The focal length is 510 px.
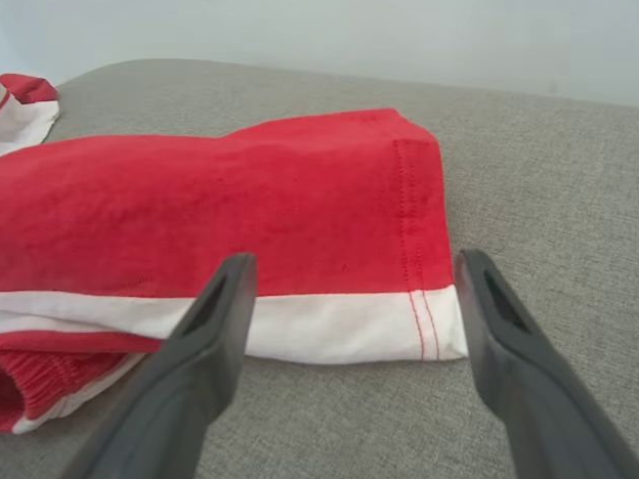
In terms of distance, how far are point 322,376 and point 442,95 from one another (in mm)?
233

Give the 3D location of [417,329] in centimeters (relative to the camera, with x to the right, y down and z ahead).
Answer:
(3.5, 3.2, 17.7)

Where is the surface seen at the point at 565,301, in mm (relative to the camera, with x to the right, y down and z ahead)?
(93, 24, 184)

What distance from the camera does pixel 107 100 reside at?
1.426 feet

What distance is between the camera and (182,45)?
711mm

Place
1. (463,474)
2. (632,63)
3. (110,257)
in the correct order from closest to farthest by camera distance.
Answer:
(463,474)
(110,257)
(632,63)

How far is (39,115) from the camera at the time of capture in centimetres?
42.9

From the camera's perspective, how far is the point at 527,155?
0.856 ft

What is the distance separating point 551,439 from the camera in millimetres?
65

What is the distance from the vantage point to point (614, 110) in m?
0.298

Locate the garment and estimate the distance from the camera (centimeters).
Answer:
[128, 205], 17.8 centimeters

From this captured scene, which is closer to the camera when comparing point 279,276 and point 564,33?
point 279,276

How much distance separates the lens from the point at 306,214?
183 millimetres

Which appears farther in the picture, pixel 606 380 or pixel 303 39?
pixel 303 39

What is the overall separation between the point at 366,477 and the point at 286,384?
0.045 metres

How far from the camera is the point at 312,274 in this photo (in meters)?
0.184

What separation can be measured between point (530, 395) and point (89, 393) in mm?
170

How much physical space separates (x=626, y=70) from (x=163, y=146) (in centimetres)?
40.2
